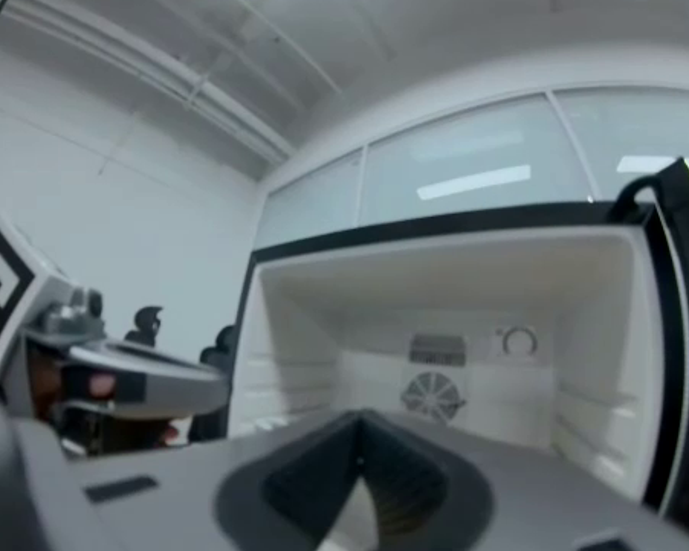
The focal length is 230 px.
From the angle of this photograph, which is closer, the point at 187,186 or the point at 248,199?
the point at 187,186

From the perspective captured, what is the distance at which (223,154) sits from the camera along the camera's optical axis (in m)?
1.876

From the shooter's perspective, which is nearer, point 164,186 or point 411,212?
point 411,212

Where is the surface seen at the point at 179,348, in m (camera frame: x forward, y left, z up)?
(1.354, 1.147, -0.477)

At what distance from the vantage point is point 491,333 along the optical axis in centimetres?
28.1

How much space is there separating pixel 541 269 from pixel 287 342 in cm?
30.0

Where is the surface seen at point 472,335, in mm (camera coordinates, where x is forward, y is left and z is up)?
(295, -186, -84)

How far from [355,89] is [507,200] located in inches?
69.89

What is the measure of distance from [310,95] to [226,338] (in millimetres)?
2357

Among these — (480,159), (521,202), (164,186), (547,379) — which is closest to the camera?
(547,379)

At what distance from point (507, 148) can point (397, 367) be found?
1050 millimetres

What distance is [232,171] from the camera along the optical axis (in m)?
1.932

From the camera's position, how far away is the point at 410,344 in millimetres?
343

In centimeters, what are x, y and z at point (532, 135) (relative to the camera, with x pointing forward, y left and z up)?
(74.8, -79.5, 63.7)

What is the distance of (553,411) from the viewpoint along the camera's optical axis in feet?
0.627

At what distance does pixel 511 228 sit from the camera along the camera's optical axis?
134mm

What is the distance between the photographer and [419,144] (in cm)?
113.4

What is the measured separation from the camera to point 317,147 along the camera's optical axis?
5.836ft

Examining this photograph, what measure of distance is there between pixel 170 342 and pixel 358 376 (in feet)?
5.101

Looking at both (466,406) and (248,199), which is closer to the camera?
(466,406)

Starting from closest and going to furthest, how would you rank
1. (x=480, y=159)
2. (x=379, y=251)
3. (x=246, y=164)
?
(x=379, y=251) < (x=480, y=159) < (x=246, y=164)

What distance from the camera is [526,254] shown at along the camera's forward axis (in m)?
0.140

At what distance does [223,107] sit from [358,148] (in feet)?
3.933
